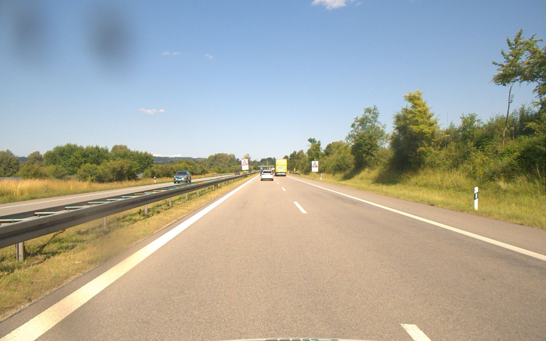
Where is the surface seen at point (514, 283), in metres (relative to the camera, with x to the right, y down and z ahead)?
(3.23, 1.50, 6.26)

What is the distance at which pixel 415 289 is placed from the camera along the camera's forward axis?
19.5ft

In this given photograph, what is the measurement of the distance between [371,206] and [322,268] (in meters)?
12.5

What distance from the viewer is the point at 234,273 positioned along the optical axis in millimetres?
6797

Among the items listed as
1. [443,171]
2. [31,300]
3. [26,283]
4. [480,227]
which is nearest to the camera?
[31,300]

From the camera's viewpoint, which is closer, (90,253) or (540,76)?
(90,253)

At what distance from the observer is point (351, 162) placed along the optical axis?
226ft

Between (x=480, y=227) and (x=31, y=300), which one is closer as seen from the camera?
(x=31, y=300)

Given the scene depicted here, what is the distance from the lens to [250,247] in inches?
358

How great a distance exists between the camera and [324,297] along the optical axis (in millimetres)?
5554

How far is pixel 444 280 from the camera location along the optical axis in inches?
255

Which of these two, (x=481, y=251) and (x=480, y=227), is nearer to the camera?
(x=481, y=251)

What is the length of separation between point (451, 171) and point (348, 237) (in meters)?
22.4

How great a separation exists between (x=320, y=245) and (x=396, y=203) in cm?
1256

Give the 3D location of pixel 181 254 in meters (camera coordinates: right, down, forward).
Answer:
(-1.74, 1.49, 8.29)

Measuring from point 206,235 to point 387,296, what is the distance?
5.83m

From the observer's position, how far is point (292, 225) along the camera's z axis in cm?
1256

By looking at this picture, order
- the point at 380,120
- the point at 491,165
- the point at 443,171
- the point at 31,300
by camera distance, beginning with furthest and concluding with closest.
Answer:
the point at 380,120 > the point at 443,171 > the point at 491,165 > the point at 31,300

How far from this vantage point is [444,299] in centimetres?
552

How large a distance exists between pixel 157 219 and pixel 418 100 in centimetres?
2686

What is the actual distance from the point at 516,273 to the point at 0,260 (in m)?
8.20

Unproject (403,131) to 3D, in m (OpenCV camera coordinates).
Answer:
(11.02, -3.00, 40.19)

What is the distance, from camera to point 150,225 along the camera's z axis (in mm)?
12070
